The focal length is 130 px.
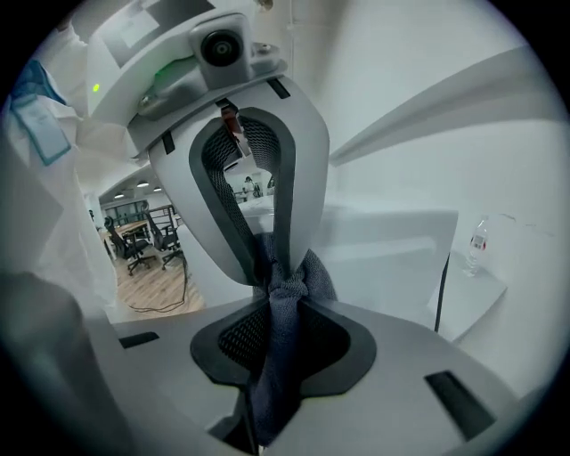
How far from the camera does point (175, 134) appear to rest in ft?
0.189

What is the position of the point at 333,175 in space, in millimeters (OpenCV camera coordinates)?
(852, -950, 2185)

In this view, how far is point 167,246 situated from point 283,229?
9.286 feet

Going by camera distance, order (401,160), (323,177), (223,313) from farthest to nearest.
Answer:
(401,160)
(323,177)
(223,313)

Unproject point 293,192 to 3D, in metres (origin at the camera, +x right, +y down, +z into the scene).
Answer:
(0.005, -0.022, 0.076)

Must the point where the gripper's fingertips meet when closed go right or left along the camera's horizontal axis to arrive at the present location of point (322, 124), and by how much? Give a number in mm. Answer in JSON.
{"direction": "right", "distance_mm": 30}

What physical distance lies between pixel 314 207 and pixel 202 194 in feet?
0.219

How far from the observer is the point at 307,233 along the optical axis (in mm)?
81

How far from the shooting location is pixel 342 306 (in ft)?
0.200

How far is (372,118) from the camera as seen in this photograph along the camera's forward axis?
0.697m

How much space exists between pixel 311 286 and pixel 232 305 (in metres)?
0.051

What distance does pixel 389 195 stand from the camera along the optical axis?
88.2cm

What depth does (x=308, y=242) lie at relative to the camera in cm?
8.3

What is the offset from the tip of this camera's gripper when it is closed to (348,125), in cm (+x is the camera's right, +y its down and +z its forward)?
(65.4, -112.0, 97.7)

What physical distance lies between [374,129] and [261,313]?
134.2 centimetres

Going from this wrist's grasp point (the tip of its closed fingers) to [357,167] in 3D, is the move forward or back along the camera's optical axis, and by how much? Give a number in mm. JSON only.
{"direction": "forward", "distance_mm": 1237}

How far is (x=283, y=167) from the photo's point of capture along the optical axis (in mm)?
73

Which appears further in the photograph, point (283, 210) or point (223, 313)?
point (283, 210)

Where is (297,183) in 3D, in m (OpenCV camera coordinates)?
(0.007, -0.027, 0.075)

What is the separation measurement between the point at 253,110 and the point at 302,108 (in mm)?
29

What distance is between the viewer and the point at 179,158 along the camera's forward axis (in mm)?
62

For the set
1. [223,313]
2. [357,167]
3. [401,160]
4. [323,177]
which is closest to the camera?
[223,313]

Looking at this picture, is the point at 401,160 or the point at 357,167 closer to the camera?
the point at 401,160

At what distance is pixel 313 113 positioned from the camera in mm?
65

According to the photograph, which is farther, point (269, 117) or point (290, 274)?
point (290, 274)

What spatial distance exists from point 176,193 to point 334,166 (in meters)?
2.462

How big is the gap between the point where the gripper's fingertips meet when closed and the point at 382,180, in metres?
1.267
